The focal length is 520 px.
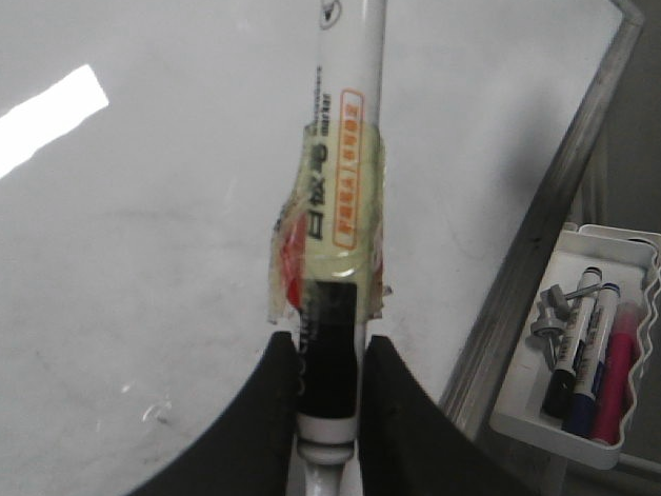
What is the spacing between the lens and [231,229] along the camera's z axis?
202 mm

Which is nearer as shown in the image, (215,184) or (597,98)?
(215,184)

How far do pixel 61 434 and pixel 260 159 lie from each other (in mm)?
124

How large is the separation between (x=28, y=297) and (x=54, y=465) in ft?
0.163

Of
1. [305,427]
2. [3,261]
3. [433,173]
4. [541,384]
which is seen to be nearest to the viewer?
[305,427]

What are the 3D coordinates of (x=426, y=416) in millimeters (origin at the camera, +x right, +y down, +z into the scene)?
(15, 26, 82)

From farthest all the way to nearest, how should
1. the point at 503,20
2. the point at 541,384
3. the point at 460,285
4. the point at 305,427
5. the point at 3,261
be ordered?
the point at 541,384 > the point at 503,20 > the point at 460,285 > the point at 3,261 > the point at 305,427

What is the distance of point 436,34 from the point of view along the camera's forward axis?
32.4cm

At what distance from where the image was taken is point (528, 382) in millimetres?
407

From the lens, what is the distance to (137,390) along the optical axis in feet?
0.541

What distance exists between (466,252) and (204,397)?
0.474 feet

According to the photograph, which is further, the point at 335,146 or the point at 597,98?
the point at 597,98

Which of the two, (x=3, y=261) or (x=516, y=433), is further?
(x=516, y=433)

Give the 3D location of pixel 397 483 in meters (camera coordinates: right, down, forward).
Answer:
(0.009, 0.030, 0.069)

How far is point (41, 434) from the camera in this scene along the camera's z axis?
0.149 meters

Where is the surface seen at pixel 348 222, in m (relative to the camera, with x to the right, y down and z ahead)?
(0.004, -0.005, 0.102)

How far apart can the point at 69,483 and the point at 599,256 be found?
19.15 inches

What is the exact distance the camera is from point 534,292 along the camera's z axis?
258 millimetres

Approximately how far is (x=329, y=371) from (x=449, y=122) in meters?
0.226

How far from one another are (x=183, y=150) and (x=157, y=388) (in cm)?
9.2

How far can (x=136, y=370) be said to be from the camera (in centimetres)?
16.7

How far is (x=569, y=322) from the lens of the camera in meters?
0.430

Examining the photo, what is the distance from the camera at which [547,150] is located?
32.9cm
